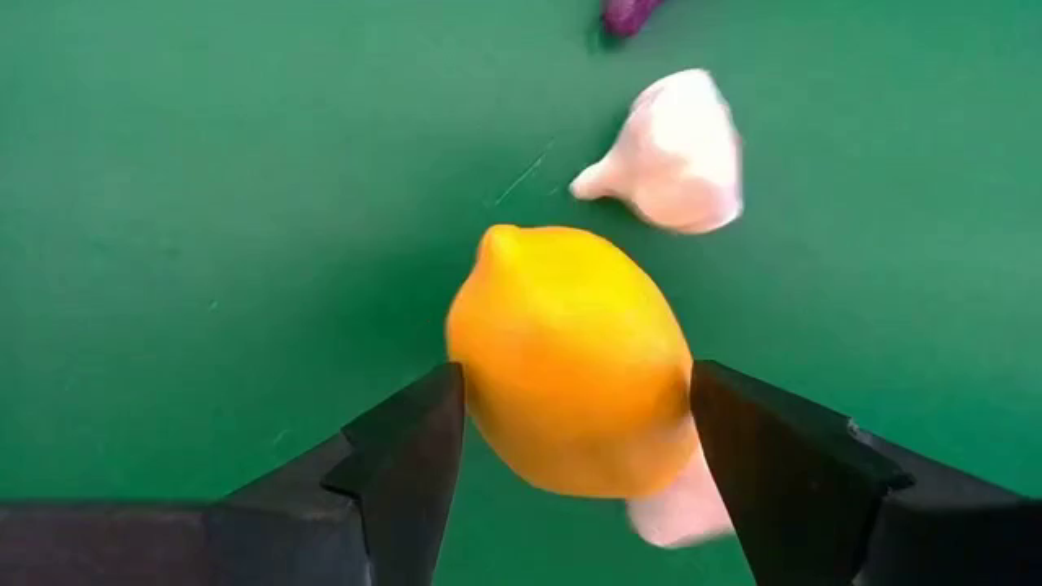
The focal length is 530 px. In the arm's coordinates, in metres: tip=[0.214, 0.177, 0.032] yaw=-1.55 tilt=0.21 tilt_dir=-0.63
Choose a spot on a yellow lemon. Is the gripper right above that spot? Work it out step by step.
Yellow lemon: at (565, 341)
Going straight down, the gripper lands at: (574, 390)
Offset right in the image ≈ -0.003 m
Offset up in the image ≈ 0.011 m
Image right, in the arm's axes = (cos(yaw), sin(yaw)) = (cos(-1.55), sin(-1.55)) = (0.021, -1.000)
Image up, in the arm's axes = (-sin(yaw), cos(yaw)) = (1.000, 0.021)
Move = offset right · image right + offset up · image up = -0.003 · (0.021, -1.000) + 0.011 · (1.000, 0.021) = (0.011, 0.003) m
New position = tip + move = (0.214, 0.177) + (0.011, 0.003) = (0.225, 0.180) m
Length of the move = √(0.011² + 0.003²) = 0.011 m
Lined up (within 0.02 m)? 0.011 < 0.02, so yes
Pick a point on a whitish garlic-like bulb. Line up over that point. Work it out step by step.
Whitish garlic-like bulb: at (668, 170)
Going straight down, the gripper lands at: (574, 390)
Offset right in the image ≈ 0.023 m
Offset up in the image ≈ 0.045 m
Image right, in the arm's axes = (cos(yaw), sin(yaw)) = (cos(-1.55), sin(-1.55)) = (0.021, -1.000)
Image up, in the arm's axes = (-sin(yaw), cos(yaw)) = (1.000, 0.021)
Move = offset right · image right + offset up · image up = 0.023 · (0.021, -1.000) + 0.045 · (1.000, 0.021) = (0.045, -0.022) m
New position = tip + move = (0.214, 0.177) + (0.045, -0.022) = (0.259, 0.155) m
Length of the move = √(0.045² + (-0.022)²) = 0.050 m
Lined up to begin with (within 0.02 m)? 0.050 ≥ 0.02, so no
